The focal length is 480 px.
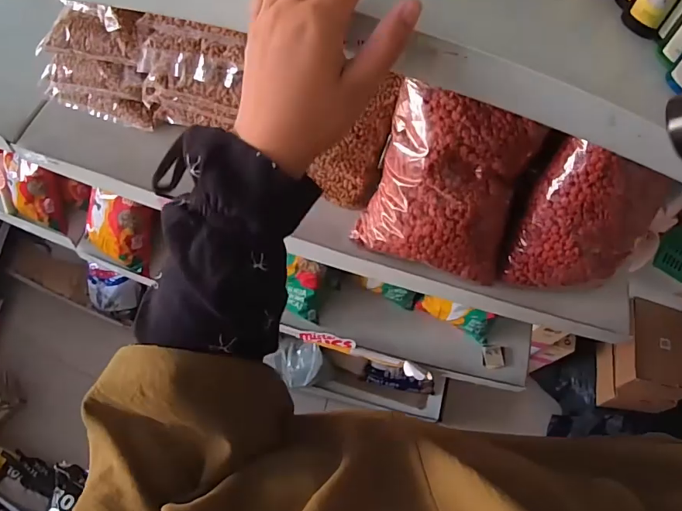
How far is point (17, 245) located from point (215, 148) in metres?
1.289

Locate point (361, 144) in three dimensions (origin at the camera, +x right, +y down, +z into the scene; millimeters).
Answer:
(22, -122, 518)

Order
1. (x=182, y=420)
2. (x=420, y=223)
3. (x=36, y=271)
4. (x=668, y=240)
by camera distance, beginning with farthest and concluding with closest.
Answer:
(x=36, y=271), (x=668, y=240), (x=420, y=223), (x=182, y=420)

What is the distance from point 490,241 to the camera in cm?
50.5

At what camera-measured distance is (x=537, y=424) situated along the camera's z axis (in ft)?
4.511

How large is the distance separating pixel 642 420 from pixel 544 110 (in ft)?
4.220

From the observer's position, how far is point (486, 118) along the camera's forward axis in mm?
432

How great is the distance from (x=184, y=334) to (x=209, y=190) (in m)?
0.090

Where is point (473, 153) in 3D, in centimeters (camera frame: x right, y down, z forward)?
(12.8, -9.9, 44.6)

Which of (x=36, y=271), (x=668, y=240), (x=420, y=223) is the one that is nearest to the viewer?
(x=420, y=223)

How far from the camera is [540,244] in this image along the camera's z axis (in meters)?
0.490

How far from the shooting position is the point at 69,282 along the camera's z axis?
125.6cm

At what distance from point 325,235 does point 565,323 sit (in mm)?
330

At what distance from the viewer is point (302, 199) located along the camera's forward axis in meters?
0.278

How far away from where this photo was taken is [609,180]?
43.1 cm

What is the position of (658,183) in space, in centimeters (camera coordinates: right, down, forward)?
(34.5, -7.6, 43.8)

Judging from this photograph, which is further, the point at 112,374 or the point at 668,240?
the point at 668,240

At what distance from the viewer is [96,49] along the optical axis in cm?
47.5

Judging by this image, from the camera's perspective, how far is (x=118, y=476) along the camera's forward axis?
0.776ft

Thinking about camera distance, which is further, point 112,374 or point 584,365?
point 584,365

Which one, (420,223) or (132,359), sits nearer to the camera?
(132,359)

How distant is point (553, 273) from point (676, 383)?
981mm

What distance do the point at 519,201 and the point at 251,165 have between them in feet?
1.130
